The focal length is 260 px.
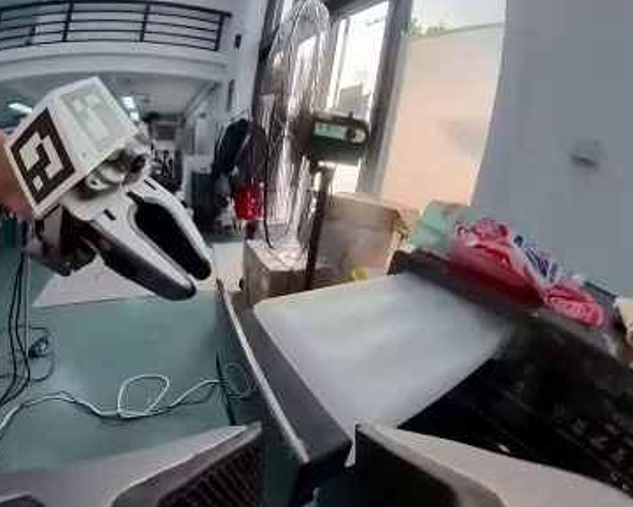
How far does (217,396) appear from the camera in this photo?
97.0cm

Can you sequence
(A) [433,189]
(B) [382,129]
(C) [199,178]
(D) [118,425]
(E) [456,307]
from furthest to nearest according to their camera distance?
(C) [199,178] → (B) [382,129] → (A) [433,189] → (D) [118,425] → (E) [456,307]

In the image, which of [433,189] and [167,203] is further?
[433,189]

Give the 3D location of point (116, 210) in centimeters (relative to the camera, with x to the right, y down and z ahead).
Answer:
(-16.1, -4.0, 18.9)

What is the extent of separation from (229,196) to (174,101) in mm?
2548

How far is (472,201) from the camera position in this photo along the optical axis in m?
1.001

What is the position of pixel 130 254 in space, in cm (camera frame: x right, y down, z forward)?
(-14.5, -0.4, 18.5)

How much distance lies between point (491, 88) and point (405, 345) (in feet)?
5.183

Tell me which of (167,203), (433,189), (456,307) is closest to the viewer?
(167,203)

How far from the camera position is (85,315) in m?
1.314

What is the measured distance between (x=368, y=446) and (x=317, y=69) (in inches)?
117.83

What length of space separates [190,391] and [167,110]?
4676 mm

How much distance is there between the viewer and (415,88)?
1.594 metres

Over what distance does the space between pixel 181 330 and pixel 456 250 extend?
147.0 centimetres

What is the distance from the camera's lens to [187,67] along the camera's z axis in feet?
11.857

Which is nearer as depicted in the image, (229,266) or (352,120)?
(352,120)

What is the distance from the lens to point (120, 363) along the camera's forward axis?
41.09 inches

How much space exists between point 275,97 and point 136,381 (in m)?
3.319

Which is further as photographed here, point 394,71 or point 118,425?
point 394,71

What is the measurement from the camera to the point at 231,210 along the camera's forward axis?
3131 millimetres

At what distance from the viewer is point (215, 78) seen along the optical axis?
3811 mm

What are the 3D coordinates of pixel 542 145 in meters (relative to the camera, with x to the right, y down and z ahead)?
(0.783, -0.411, 0.764)

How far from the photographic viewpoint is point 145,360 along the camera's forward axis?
1099 mm
